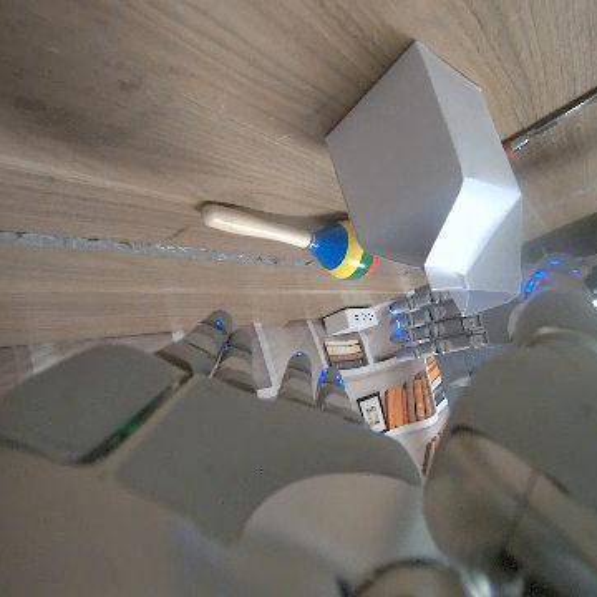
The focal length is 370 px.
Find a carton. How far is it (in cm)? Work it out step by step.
Pixel: (425, 166)
Opposite edges: (348, 215), (502, 153)
Span in pixels = sqrt((502 - 348)**2 + (215 - 153)**2) = 166 px
Physical span ~ 9.1 cm
Distance from the camera = focal length * physical span / span in pixels = 370 * 9.1 / 166 = 20.3 cm
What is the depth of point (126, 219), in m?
0.260
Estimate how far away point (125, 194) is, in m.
0.233
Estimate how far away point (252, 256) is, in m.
0.392
